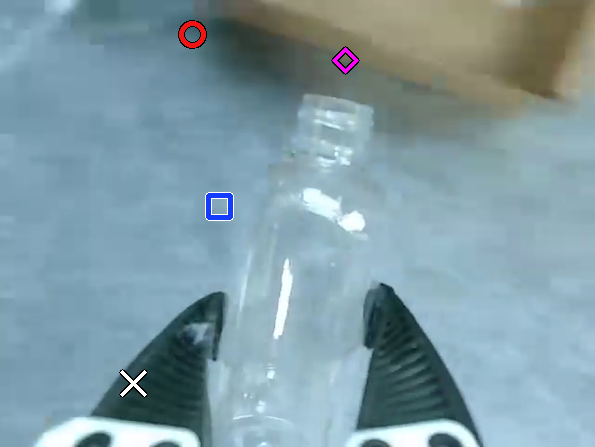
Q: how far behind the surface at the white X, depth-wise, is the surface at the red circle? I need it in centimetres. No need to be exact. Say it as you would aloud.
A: eleven centimetres
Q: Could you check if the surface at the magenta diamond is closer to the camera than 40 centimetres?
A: yes
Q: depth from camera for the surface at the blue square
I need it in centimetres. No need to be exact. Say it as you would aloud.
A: twenty centimetres
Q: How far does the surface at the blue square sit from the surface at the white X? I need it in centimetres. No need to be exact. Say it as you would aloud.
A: thirteen centimetres
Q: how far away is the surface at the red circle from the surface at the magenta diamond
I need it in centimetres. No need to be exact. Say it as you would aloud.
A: seven centimetres
